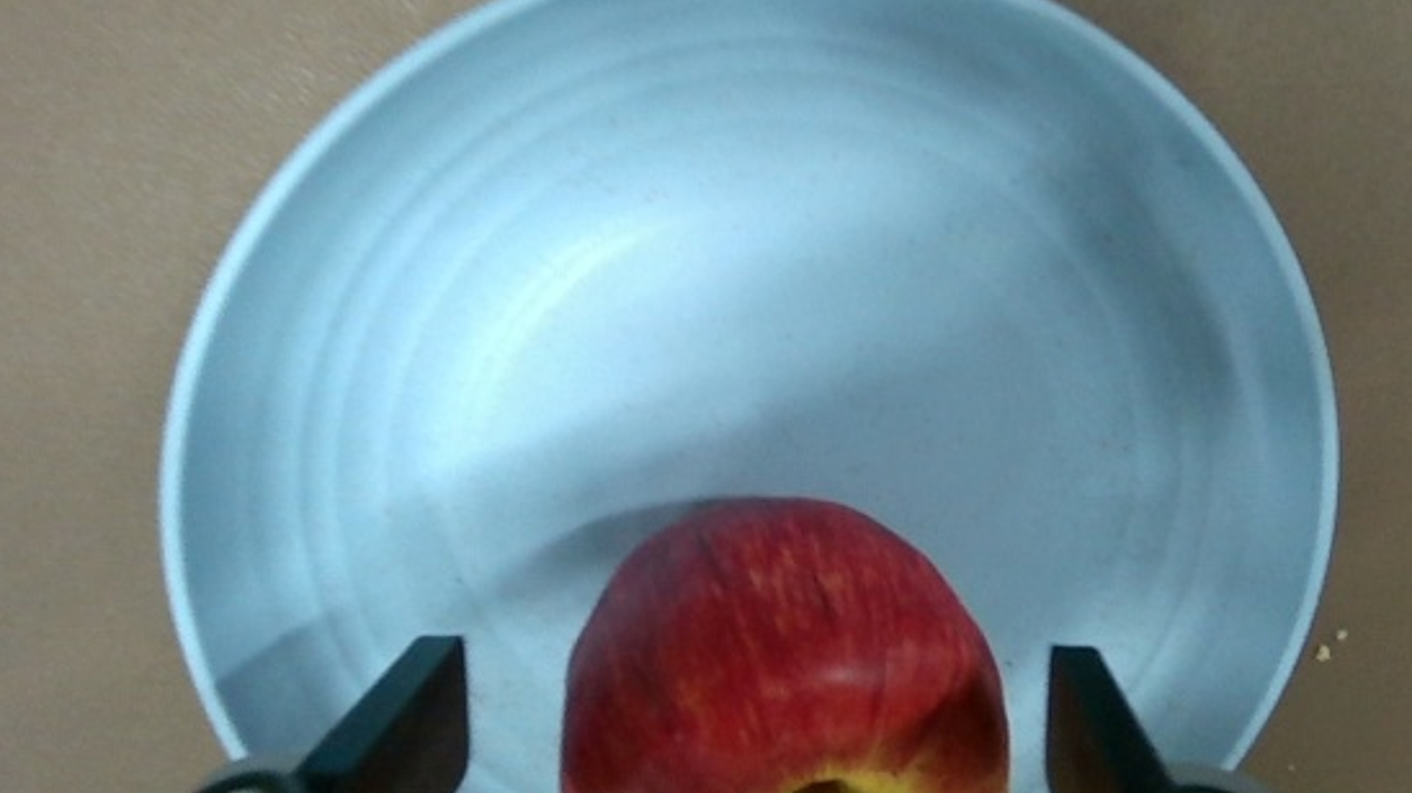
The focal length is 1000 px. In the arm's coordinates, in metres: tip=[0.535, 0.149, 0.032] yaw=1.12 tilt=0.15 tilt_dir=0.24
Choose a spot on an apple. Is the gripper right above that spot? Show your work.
Apple: pixel (787, 717)
Spot straight below the gripper: (759, 704)
Error right in the picture ≈ 0.003 m
Error up in the picture ≈ 0.016 m
Picture right, in the arm's axes = (cos(yaw), sin(yaw)) = (cos(1.12), sin(1.12)) = (0.436, 0.900)
Picture up, in the arm's axes = (-sin(yaw), cos(yaw)) = (-0.900, 0.436)
Move = error right × picture right + error up × picture up = 0.003 × (0.436, 0.900) + 0.016 × (-0.900, 0.436) = (-0.013, 0.010) m
New position = tip + move = (0.535, 0.149) + (-0.013, 0.010) = (0.522, 0.159) m
Length of the move = √((-0.013)² + 0.010²) = 0.016 m
Lined up (within 0.02 m)? 0.016 < 0.02, so yes
